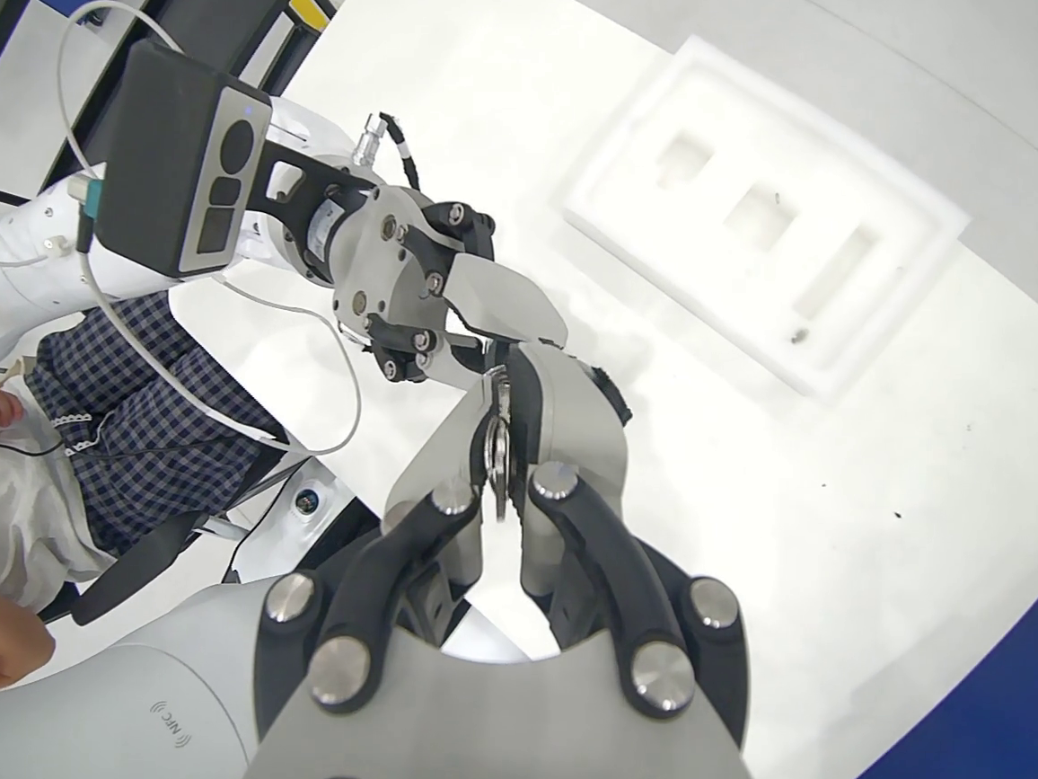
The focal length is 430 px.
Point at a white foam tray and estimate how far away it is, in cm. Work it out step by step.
Pixel: (779, 226)
Edge pixels: (693, 312), (833, 120)
Size in the image = sqrt((833 - 693)^2 + (312 - 120)^2) = 238 px
Real size: about 21.4 cm
Distance from the camera = focal length * real size / size in the image = 430 * 21.4 / 238 = 38.7 cm
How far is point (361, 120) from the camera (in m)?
0.510
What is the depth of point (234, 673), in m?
0.347
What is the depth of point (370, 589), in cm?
6.7
